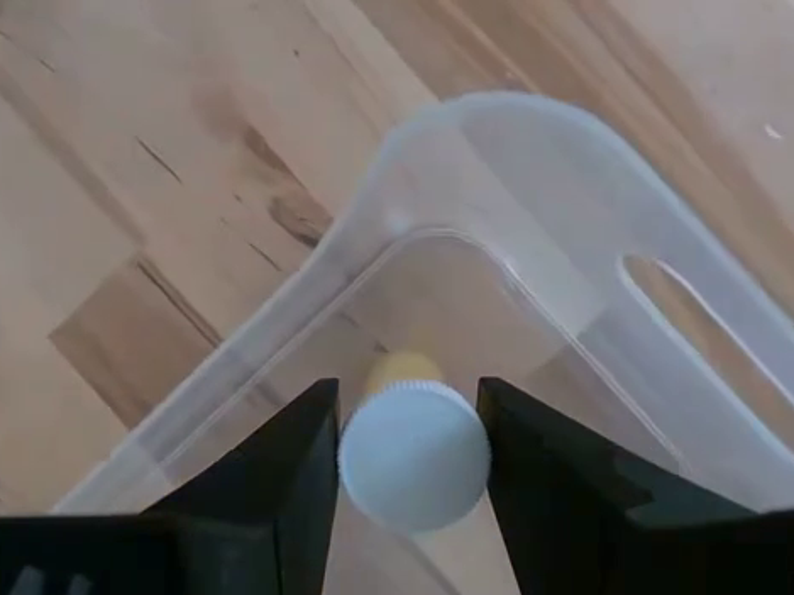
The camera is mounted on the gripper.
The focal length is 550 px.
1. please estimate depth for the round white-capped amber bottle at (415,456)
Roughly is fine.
4 inches
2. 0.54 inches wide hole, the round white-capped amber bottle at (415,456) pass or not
No
